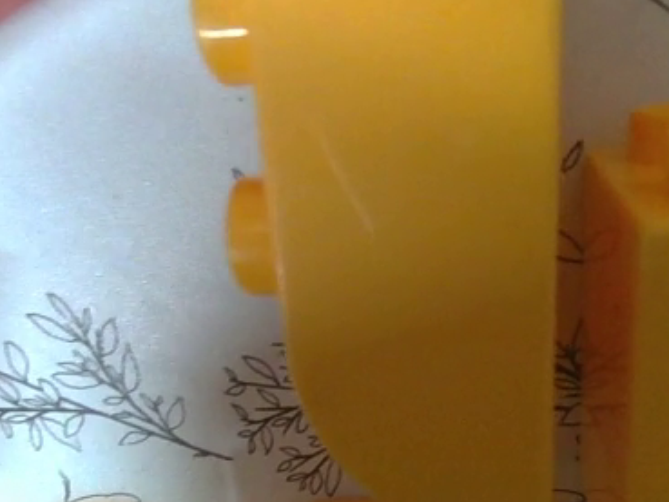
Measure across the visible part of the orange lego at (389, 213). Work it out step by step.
True size: about 2.3 cm
Opposite edges: (230, 211), (555, 217)
Size in the image = sqrt((555 - 230)^2 + (217 - 211)^2) = 325 px
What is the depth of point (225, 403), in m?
0.090
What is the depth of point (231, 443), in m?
0.092
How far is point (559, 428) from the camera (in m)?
0.086
